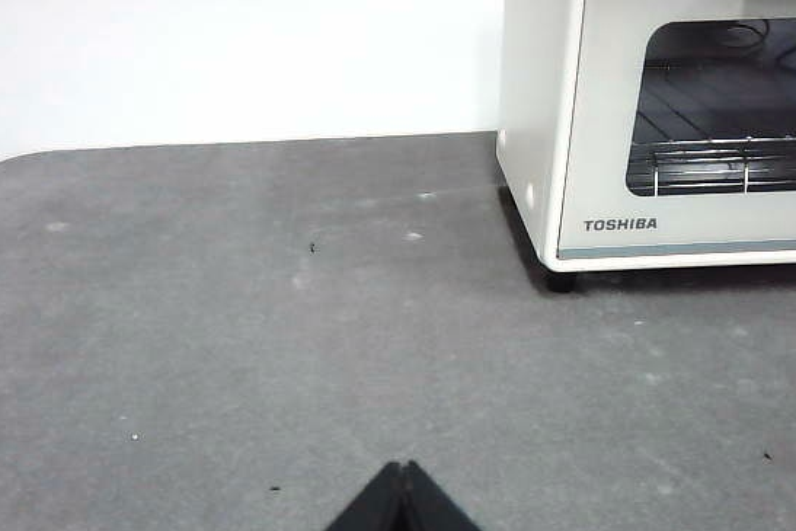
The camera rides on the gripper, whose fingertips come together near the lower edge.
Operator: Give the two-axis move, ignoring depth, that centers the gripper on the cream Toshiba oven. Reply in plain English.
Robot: Move 11.7 cm to the right and 3.4 cm up to align with the cream Toshiba oven.
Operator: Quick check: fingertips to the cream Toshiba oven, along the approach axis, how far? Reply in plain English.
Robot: 27.0 cm in the pointing direction.
